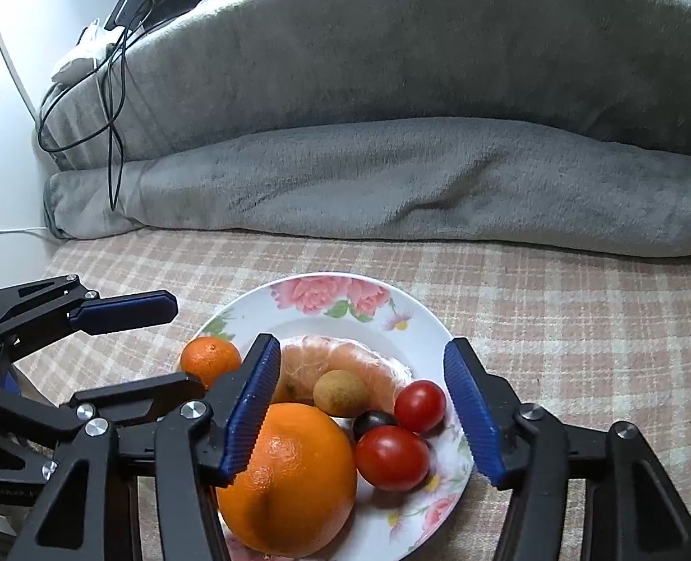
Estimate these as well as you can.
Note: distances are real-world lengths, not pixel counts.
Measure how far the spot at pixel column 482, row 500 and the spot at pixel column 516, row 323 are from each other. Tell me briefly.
Close to 110 millimeters.
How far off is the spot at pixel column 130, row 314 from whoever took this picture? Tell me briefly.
The depth is 150 millimeters.
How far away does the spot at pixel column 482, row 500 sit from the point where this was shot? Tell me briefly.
It's 141 millimeters away.
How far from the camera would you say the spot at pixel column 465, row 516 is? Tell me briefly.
Roughly 138 millimeters from the viewpoint.
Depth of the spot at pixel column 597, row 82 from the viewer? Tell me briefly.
158 millimeters from the camera.
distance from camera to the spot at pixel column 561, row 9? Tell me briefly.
Somewhere near 130 millimeters.
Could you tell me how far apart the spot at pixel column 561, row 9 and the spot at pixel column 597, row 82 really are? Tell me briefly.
I'd say 58 millimeters.
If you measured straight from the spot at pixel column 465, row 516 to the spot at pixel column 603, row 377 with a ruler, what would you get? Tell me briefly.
Around 112 millimeters.
